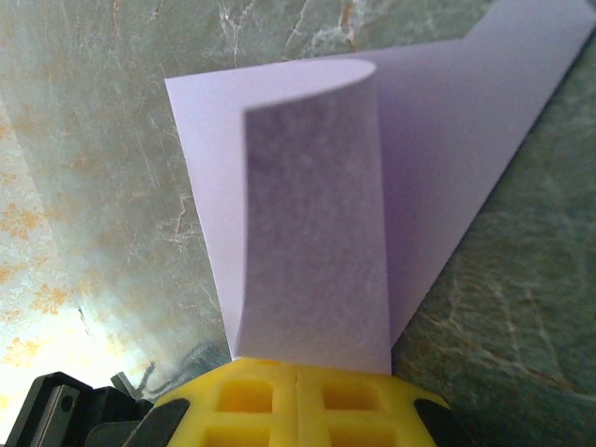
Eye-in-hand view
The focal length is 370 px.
The surface at 265,359 closer than 20cm to the lens? (Y/N) Answer: Y
I'm trying to tell which is farther from the camera, the surface at 144,368 or the surface at 168,84. Answer: surface at 144,368
How far does the surface at 168,84 sit from the surface at 63,174, in centimeters? A rough figure will do. Answer: 25
Please report the distance between the lens and the surface at 42,337. I need it in centimeters. A rough figure will do. Answer: 63
